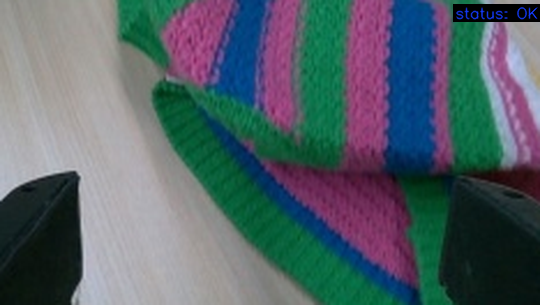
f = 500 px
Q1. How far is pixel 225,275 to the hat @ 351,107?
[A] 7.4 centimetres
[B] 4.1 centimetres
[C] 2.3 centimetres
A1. [A] 7.4 centimetres

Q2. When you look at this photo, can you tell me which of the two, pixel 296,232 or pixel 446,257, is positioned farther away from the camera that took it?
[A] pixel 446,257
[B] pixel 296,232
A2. [B] pixel 296,232

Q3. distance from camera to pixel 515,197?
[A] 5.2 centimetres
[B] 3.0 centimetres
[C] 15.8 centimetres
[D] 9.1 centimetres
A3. [D] 9.1 centimetres

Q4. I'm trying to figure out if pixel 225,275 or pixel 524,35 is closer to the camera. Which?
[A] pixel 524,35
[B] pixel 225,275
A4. [B] pixel 225,275

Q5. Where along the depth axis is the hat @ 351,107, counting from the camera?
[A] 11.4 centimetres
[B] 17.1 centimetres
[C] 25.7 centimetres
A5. [B] 17.1 centimetres

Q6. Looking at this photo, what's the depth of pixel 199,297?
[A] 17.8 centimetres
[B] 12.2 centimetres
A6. [A] 17.8 centimetres

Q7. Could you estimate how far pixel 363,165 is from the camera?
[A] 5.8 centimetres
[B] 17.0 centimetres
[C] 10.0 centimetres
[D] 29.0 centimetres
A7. [B] 17.0 centimetres

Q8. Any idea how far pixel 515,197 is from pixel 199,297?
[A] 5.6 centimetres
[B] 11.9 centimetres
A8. [B] 11.9 centimetres

